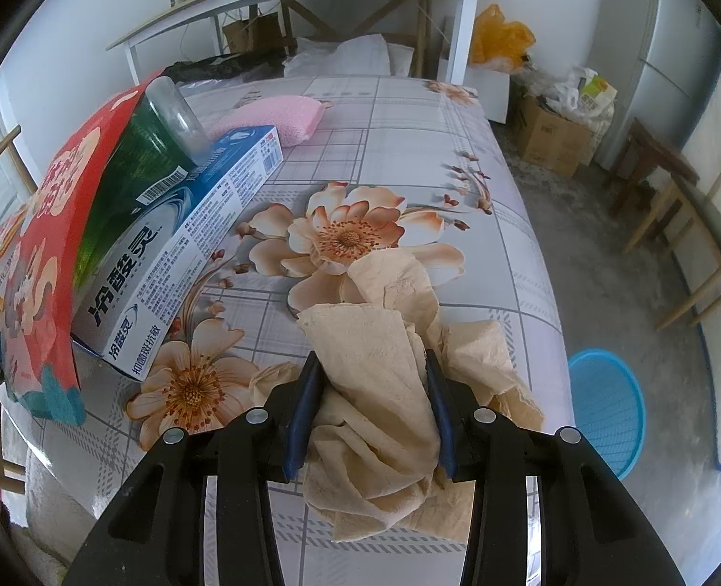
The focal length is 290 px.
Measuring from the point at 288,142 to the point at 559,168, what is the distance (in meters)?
1.338

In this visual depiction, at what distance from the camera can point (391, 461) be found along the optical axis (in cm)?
7.9

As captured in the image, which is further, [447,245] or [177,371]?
[447,245]

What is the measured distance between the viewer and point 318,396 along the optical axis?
0.097 m

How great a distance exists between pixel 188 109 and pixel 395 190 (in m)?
0.149

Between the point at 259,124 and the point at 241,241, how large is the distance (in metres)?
0.121

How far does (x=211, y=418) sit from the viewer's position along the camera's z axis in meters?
0.117

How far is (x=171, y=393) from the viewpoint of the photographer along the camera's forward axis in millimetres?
122

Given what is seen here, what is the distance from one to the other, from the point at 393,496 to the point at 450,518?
1.49 inches

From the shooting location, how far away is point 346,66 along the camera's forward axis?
915 millimetres

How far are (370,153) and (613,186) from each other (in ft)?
5.182

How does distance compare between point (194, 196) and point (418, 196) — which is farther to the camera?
point (418, 196)

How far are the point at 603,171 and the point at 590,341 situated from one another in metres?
1.169

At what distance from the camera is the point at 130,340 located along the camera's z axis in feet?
0.369

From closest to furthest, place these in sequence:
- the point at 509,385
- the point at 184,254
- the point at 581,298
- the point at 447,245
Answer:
the point at 509,385 < the point at 184,254 < the point at 447,245 < the point at 581,298

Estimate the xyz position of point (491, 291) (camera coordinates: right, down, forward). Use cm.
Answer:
(7.3, -0.1, 15.1)

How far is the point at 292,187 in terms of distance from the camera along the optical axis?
20.5cm

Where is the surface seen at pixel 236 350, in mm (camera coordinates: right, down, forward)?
(-63, 29, 137)

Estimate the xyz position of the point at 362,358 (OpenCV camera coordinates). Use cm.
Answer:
(0.1, 2.2, 9.6)

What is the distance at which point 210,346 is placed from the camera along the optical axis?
0.452ft

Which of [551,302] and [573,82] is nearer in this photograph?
[551,302]

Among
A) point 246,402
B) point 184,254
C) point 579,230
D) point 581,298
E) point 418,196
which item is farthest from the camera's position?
point 579,230

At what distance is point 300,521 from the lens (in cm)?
9.3
